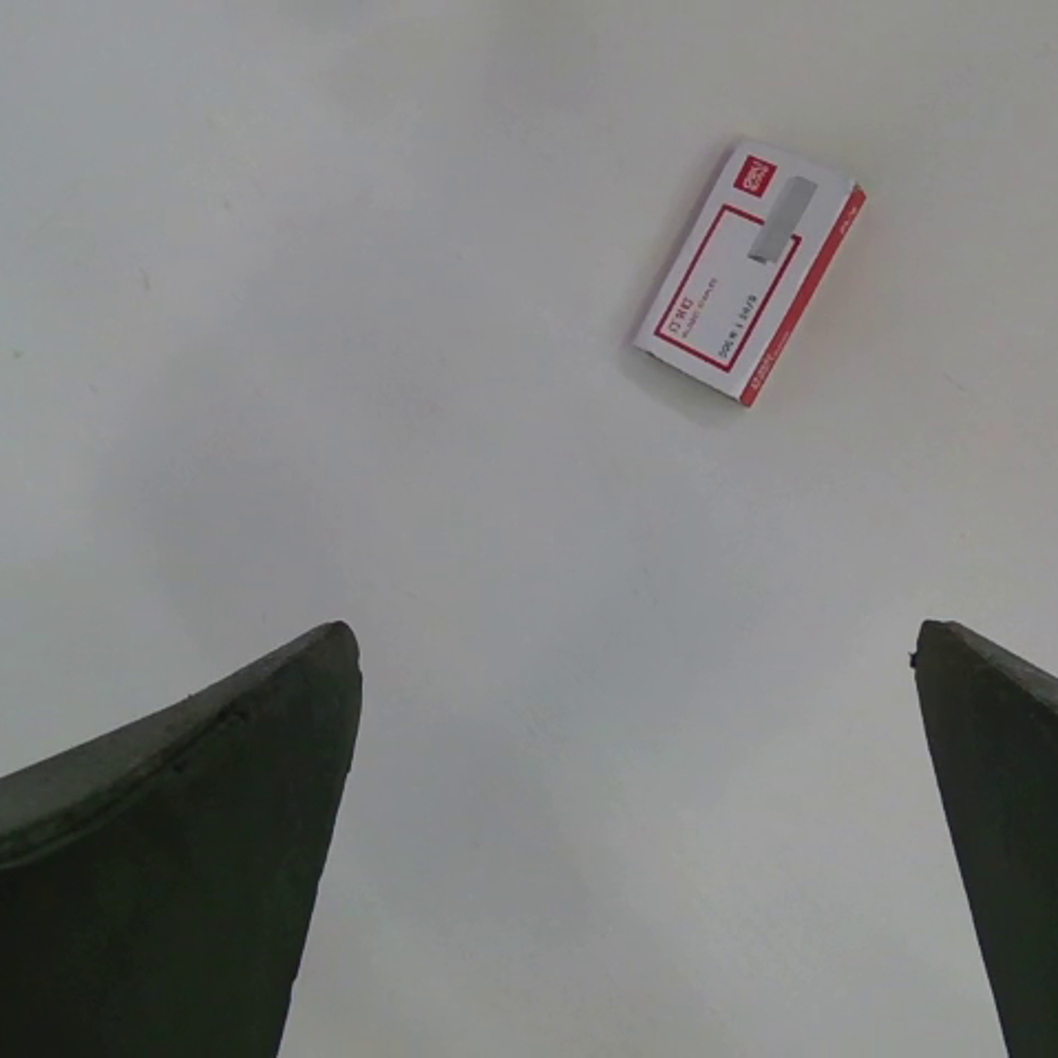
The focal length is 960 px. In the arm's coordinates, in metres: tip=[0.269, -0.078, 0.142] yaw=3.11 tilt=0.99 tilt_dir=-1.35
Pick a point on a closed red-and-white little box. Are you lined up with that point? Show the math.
Closed red-and-white little box: at (749, 272)
Where the gripper would land if lowered vertically: (805, 623)
Gap right in the image: about -0.013 m
Gap up in the image: about 0.102 m
Image right, in the arm's axes = (cos(yaw), sin(yaw)) = (cos(3.11), sin(3.11)) = (-1.000, 0.032)
Image up, in the arm's axes = (-sin(yaw), cos(yaw)) = (-0.032, -1.000)
Move = gap right * image right + gap up * image up = -0.013 * (-1.000, 0.032) + 0.102 * (-0.032, -1.000) = (0.010, -0.102) m
Goal = tip + move = (0.269, -0.078) + (0.010, -0.102) = (0.279, -0.180) m
Length of the move = sqrt(0.010^2 + (-0.102)^2) = 0.102 m
Lined up (within 0.02 m)? 0.102 >= 0.02, so no
